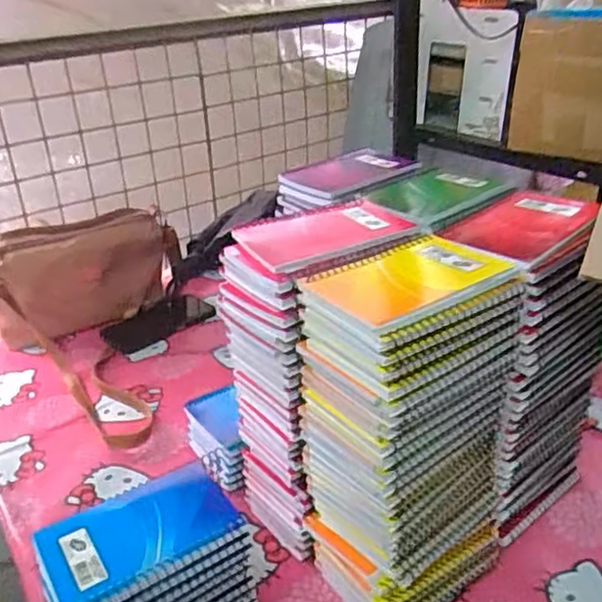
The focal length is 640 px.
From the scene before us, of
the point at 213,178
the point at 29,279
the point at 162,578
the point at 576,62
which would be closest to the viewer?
the point at 162,578

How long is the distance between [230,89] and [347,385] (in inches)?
32.72

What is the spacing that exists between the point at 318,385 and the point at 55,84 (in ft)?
2.336

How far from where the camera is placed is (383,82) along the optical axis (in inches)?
52.07

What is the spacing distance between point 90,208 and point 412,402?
763 millimetres

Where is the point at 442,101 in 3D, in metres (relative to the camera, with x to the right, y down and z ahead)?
(0.295, -0.418, 1.353)

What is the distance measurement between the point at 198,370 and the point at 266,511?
28.8cm

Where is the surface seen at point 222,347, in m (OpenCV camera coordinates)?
(-0.109, 0.064, 0.886)

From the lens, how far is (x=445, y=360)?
42.0cm

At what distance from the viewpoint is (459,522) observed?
521 millimetres

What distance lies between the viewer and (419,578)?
0.504 m

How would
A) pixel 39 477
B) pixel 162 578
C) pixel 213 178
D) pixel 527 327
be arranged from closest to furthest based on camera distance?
pixel 162 578 → pixel 527 327 → pixel 39 477 → pixel 213 178

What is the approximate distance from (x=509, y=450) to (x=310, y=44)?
96.7cm

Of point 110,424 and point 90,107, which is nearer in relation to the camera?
point 110,424

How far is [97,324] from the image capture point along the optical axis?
0.940 meters

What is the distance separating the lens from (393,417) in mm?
410

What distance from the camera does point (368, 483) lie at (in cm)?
44.4

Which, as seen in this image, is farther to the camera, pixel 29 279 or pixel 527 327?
pixel 29 279

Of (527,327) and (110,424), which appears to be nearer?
(527,327)

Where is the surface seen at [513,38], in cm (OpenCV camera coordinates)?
(35.4, -43.8, 108.2)

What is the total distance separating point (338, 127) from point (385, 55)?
0.172 metres

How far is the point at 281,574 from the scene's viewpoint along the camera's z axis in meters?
0.568

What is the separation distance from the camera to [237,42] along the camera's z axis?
1.099 m
